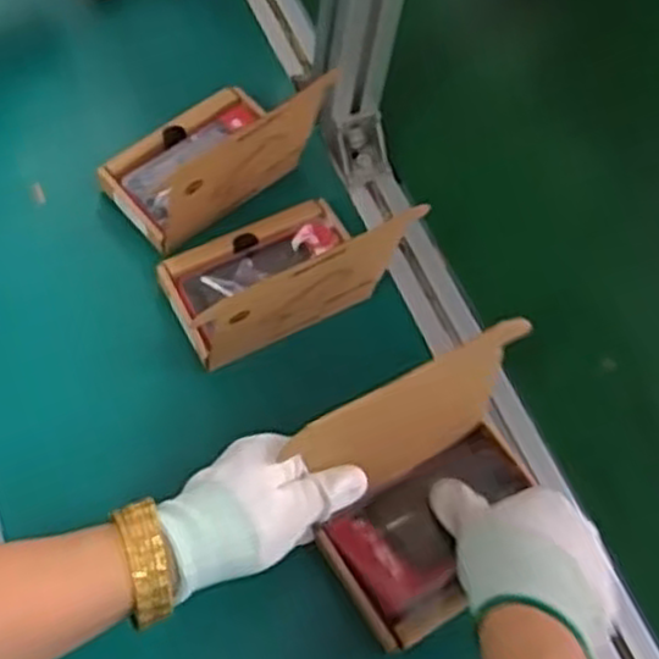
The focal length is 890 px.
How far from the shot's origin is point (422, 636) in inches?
20.71

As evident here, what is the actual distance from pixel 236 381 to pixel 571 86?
686 millimetres

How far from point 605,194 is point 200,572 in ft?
2.71

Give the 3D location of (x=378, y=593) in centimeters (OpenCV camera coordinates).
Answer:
(2.8, 15.3, 53.0)

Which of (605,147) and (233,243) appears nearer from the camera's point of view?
(233,243)

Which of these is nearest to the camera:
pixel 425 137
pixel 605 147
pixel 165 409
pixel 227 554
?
pixel 227 554

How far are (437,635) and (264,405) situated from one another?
18.3 centimetres

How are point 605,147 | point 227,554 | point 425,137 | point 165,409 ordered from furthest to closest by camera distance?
point 605,147 → point 425,137 → point 165,409 → point 227,554

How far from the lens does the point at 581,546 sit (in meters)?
0.48

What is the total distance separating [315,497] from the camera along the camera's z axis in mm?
484

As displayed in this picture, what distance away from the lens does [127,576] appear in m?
0.42

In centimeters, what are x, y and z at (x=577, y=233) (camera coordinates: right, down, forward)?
(31.3, -12.2, 113.3)

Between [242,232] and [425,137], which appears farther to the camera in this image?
[425,137]

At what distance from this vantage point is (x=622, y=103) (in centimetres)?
106.7

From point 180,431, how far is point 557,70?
0.73 meters

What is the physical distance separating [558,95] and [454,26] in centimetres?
30.5

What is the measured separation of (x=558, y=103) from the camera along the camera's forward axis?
110.9 centimetres

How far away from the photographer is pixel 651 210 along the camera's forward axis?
1.08 m

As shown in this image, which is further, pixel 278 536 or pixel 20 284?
pixel 20 284

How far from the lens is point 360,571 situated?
53.5cm

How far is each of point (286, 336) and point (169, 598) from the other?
22.7 cm

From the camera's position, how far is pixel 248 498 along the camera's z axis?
0.46 metres

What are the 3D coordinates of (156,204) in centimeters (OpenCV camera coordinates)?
(-12.4, -9.0, 62.6)
